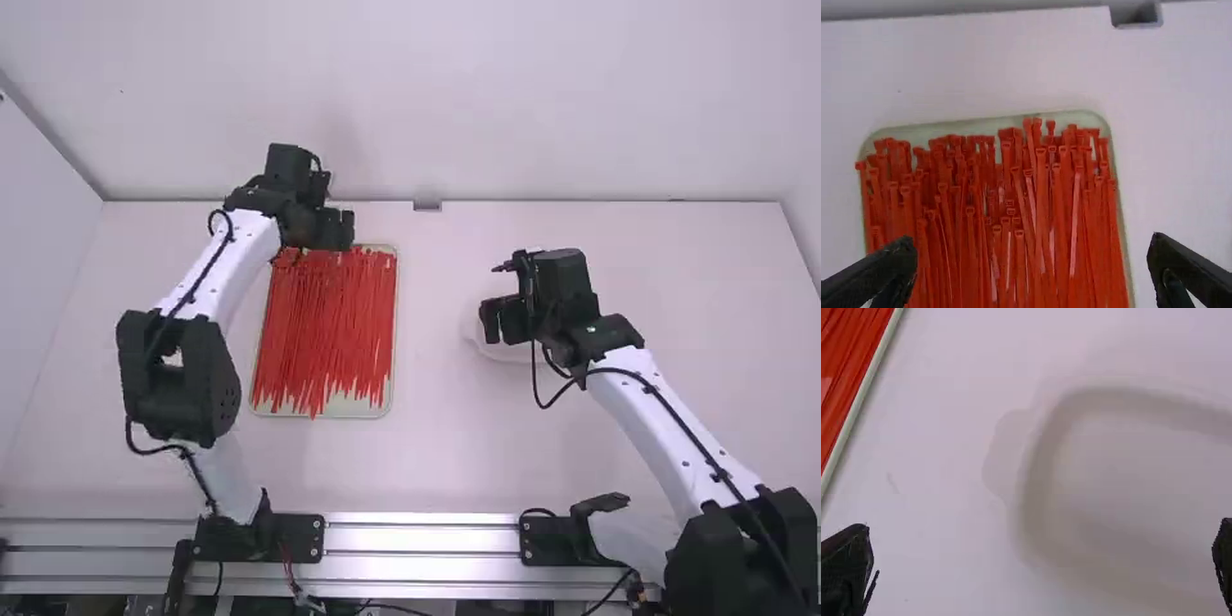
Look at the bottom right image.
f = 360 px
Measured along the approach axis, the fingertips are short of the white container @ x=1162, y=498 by 136 millimeters.
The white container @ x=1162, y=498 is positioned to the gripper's right.
